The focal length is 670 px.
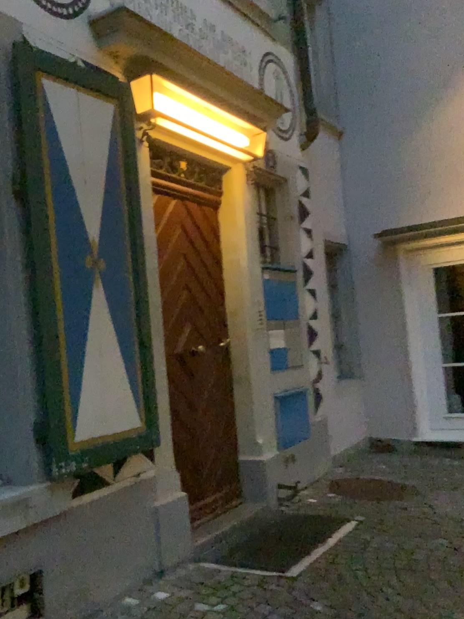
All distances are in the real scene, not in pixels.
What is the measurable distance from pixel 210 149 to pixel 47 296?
1.98m

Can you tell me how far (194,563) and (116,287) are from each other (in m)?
1.57

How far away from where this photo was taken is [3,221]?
2.90m

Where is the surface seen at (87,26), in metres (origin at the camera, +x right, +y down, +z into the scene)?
(-0.73, -1.42, 3.35)

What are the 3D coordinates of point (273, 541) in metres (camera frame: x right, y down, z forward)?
(0.24, 1.36, 3.91)

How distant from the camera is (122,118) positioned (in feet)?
11.2

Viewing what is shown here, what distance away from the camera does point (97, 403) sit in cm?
308

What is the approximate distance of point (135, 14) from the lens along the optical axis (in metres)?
3.68

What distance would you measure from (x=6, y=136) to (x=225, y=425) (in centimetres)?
256

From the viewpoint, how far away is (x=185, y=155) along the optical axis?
4433 millimetres

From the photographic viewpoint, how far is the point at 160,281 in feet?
13.2

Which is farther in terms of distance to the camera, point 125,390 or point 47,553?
point 125,390

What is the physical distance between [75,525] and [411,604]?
158 cm

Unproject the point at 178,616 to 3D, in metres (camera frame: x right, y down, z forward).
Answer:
(-0.24, 1.39, 2.99)

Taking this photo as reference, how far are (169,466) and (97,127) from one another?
6.01ft

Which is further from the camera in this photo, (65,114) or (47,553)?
(65,114)

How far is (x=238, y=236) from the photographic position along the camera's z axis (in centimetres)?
485

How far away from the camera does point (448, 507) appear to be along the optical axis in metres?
4.44

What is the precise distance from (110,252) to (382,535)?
2302mm

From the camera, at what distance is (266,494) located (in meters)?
4.68
